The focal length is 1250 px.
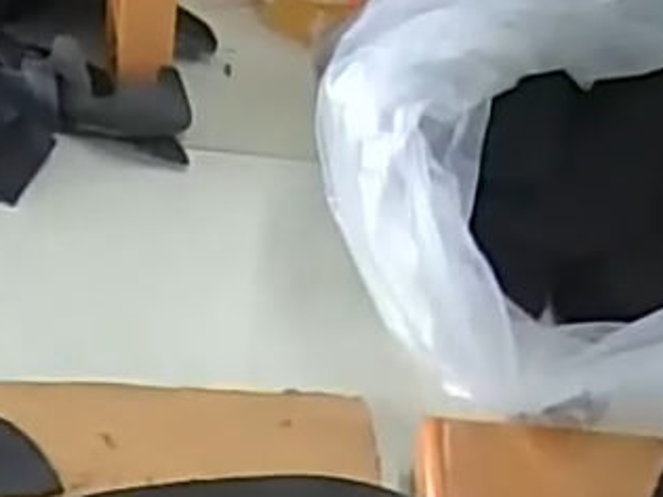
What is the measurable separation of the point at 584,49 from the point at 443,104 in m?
0.094

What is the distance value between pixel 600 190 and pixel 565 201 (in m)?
0.024

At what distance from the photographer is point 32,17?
2.241 feet

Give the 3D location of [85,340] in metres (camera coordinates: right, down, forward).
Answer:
(-0.096, 0.036, 0.488)

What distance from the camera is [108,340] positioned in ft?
1.605

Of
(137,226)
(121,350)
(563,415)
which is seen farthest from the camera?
(137,226)

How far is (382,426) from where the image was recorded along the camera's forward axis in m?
0.458

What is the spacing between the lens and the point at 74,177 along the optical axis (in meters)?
0.560

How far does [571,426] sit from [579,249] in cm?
12.4

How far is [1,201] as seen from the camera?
54.3 centimetres

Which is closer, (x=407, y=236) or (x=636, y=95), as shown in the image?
(x=407, y=236)

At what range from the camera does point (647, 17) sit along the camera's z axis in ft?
1.742

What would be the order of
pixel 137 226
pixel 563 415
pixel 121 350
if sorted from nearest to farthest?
pixel 563 415, pixel 121 350, pixel 137 226

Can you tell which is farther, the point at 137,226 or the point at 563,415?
the point at 137,226

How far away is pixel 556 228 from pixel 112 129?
209 millimetres

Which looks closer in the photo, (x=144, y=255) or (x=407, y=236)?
(x=407, y=236)

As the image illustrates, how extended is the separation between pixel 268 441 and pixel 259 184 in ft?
0.531

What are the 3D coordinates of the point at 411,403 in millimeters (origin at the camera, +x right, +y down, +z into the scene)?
(28, 55, 462)

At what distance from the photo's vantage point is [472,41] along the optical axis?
1.601 feet

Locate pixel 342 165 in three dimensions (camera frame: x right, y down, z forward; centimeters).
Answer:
(0.4, -3.1, 46.0)

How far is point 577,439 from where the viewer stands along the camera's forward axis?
0.432 meters

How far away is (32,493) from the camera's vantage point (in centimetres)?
40.5
